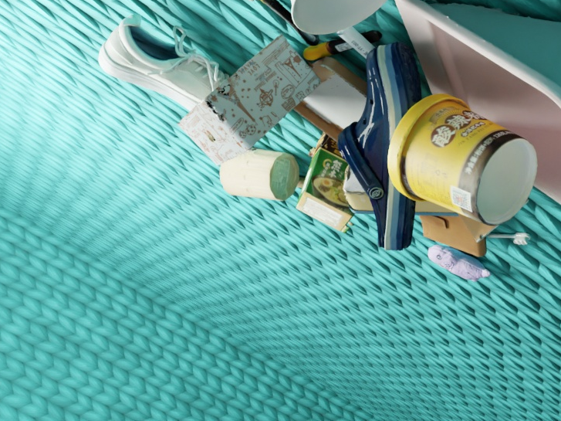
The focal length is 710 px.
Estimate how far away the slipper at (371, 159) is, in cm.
81.1
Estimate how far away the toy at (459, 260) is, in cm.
120.7
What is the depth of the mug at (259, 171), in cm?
118.7
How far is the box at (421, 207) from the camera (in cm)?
93.4
